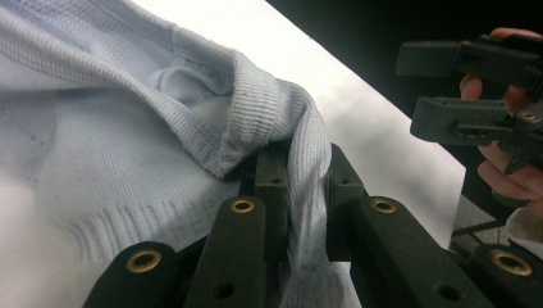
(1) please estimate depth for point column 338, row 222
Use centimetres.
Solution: around 8.1 centimetres
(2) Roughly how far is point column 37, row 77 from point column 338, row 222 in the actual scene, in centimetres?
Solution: around 12.7 centimetres
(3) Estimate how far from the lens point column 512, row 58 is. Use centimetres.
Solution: around 18.2 centimetres
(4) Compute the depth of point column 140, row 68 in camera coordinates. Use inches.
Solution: around 6.1 inches
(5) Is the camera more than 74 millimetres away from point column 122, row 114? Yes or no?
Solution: yes
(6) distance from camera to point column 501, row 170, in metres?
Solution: around 0.195 metres
